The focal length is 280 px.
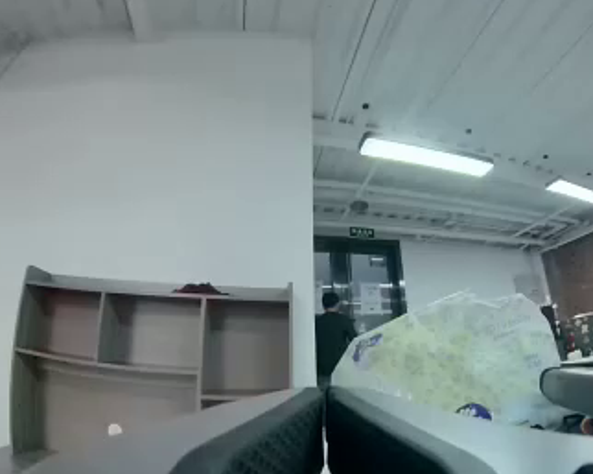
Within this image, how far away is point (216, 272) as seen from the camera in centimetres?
98.6

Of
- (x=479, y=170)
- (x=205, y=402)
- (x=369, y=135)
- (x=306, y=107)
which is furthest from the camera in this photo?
(x=479, y=170)

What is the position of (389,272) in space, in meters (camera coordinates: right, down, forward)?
(1.503, 0.563, 4.314)

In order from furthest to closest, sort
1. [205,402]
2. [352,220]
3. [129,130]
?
[352,220] > [129,130] > [205,402]

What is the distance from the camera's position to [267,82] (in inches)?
55.71

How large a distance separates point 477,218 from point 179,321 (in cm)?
467.4

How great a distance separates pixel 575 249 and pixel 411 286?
367.9cm

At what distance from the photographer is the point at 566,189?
2466 millimetres

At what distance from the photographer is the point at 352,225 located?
13.308 feet

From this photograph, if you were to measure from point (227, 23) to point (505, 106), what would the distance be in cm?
240.8

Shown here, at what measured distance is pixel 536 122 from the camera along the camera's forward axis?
215.1cm

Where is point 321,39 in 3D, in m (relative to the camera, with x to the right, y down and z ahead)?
(0.144, -1.353, 1.698)

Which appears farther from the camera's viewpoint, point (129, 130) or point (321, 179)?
point (321, 179)

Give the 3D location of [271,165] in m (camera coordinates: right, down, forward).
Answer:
(-0.110, -0.312, 1.198)

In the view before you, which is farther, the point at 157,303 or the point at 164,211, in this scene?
the point at 164,211

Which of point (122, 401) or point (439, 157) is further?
point (439, 157)

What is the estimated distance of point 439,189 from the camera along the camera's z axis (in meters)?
3.391

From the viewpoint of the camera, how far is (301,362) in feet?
2.949

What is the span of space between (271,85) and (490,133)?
7.745 feet

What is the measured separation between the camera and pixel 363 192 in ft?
10.622

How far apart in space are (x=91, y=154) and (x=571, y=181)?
434.9cm

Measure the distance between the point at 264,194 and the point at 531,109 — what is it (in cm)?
271.5

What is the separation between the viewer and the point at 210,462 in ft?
0.174
